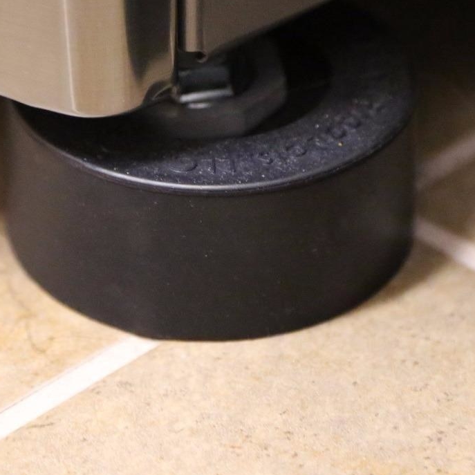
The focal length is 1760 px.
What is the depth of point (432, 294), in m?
0.342
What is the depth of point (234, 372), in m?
0.323
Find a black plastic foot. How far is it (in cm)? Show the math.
Pixel: (228, 198)
Edges: (22, 261), (409, 146)
Size in the image = sqrt((409 - 22)**2 + (261 - 146)**2) = 404 px
Actual size ~ 7.5 cm
Depth = focal length * actual size / size in the image = 1760 * 7.5 / 404 = 32.7 cm
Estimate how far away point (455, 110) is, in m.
0.398
